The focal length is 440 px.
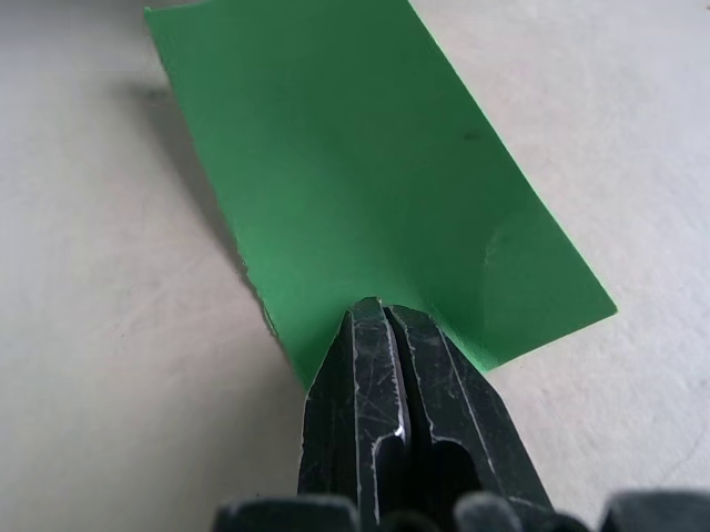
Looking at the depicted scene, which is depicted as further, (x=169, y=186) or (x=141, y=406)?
(x=169, y=186)

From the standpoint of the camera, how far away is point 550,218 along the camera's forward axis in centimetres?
11.5

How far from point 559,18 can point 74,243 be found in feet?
0.63

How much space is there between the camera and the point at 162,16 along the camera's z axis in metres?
0.15

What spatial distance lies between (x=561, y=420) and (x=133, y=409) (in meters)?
0.09

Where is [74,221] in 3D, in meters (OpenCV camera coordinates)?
(-0.078, -0.012, 0.120)

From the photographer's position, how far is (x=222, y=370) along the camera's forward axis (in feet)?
0.32

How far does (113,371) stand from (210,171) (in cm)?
6.0

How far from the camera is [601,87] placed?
0.15 m

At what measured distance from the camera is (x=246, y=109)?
13.2cm

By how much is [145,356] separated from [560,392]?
0.10 m

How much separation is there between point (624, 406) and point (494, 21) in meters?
0.15

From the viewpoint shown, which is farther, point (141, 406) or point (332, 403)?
point (141, 406)

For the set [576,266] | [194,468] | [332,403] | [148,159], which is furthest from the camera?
[148,159]

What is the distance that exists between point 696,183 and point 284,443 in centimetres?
13.8

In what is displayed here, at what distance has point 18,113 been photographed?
14.1 cm

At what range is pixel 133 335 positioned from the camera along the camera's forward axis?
0.338 ft

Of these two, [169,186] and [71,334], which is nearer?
[71,334]

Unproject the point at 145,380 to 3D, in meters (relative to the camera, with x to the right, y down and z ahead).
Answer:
(-0.047, 0.027, 0.097)

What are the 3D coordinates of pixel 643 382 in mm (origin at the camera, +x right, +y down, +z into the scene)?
(66, 27, 98)

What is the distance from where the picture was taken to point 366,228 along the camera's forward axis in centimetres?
11.4

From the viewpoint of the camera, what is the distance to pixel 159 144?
0.438 ft

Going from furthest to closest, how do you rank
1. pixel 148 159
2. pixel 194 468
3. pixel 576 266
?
1. pixel 148 159
2. pixel 576 266
3. pixel 194 468
